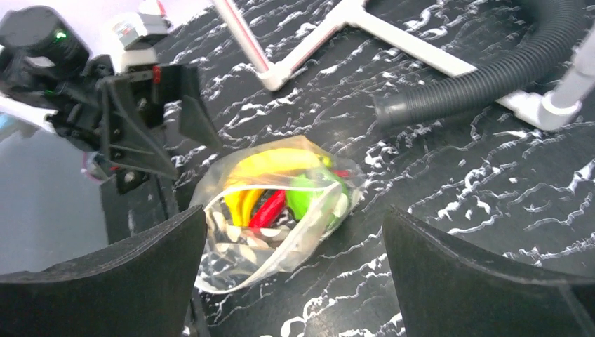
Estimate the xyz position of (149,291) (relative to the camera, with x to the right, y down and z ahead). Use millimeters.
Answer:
(-45, 36, 91)

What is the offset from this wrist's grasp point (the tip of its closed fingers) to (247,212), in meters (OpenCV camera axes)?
(-0.072, 0.040, 0.294)

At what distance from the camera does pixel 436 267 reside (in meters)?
0.09

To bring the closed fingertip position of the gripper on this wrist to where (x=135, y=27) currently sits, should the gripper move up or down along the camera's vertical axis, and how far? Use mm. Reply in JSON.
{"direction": "up", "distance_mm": 169}

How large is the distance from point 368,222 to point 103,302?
14.39 inches

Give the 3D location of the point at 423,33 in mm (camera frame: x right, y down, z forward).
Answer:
(206, -227, 496)

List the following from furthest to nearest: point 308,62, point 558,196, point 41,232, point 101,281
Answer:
1. point 41,232
2. point 308,62
3. point 558,196
4. point 101,281

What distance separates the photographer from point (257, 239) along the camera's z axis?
0.37m

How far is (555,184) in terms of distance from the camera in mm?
351

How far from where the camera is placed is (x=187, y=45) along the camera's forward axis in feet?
2.30

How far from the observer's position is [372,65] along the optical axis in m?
0.50

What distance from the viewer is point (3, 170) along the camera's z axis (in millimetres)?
751

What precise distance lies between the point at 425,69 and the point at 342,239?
29.2 cm

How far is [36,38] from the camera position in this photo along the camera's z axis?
0.31 meters

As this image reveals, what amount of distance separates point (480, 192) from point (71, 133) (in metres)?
0.61

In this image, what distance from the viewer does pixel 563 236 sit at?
32.9 centimetres

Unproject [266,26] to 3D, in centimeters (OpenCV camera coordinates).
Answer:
(-6.6, -30.3, 63.3)

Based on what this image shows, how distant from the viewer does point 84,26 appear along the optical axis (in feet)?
2.24

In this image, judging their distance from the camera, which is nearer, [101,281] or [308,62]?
[101,281]

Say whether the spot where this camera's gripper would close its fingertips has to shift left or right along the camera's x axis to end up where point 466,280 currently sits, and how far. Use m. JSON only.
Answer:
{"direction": "right", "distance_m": 0.044}

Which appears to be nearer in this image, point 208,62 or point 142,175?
point 142,175

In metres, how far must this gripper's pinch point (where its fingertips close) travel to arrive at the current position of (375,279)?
0.27

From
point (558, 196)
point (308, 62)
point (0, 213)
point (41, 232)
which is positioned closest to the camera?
point (558, 196)

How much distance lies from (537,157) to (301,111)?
0.33m

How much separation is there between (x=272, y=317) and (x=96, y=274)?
0.37m

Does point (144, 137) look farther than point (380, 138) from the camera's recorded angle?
No

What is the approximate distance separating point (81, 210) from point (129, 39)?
1.426 ft
